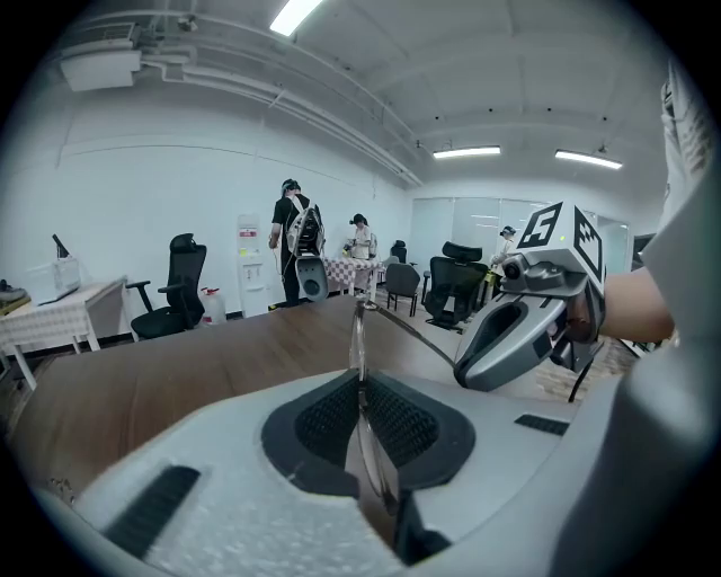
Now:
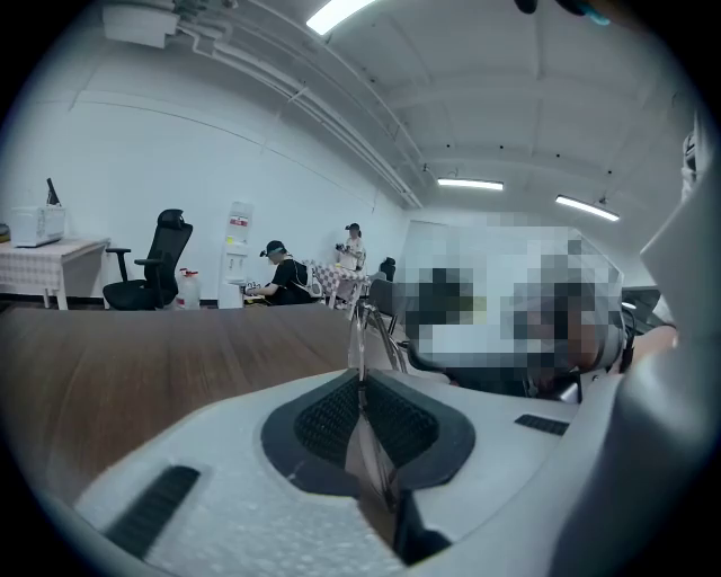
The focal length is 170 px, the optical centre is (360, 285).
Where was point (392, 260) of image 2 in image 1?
[402, 243]
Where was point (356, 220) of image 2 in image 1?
[359, 210]
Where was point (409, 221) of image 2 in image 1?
[412, 200]
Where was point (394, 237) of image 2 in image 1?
[400, 219]
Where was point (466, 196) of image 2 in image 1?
[465, 165]
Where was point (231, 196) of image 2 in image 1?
[235, 210]
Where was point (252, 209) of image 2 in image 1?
[258, 218]
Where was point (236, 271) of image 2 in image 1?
[254, 280]
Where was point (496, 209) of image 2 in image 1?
[497, 173]
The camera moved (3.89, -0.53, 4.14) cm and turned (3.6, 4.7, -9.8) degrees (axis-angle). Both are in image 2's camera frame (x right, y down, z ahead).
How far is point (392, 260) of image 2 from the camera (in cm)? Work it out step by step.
In image 1: (402, 243)
Lens distortion: small
Corrected for the turn = (402, 243) rotated by (-3.6, -4.7, 9.8) degrees = (393, 261)
Shift in x = 393 - 392 = 1 px, too small to triangulate
Depth ~ 433.5 cm
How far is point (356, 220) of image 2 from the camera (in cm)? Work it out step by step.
In image 1: (359, 210)
Lens distortion: small
Corrected for the turn = (359, 210) rotated by (-3.6, -4.7, 9.8) degrees = (357, 222)
Shift in y = 222 - 220 = 2 px, too small to triangulate
Depth ~ 318.3 cm
